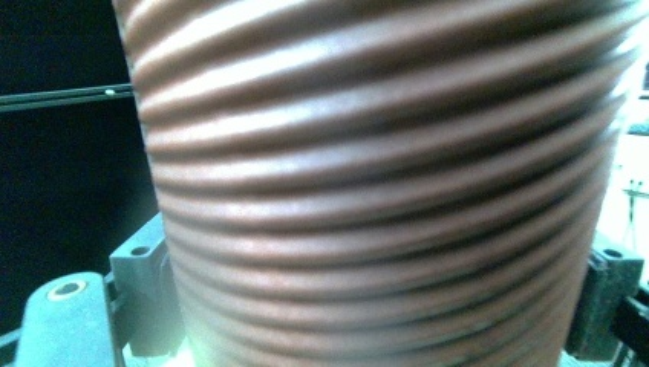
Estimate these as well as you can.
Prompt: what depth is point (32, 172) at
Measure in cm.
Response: roughly 93.3 cm

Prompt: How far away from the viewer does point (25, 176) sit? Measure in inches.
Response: roughly 36.4 in

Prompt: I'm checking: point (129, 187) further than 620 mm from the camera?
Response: yes

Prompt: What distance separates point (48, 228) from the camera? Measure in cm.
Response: roughly 97.6 cm

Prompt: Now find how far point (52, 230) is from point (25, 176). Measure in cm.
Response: roughly 17.1 cm

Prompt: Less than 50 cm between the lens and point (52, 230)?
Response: no

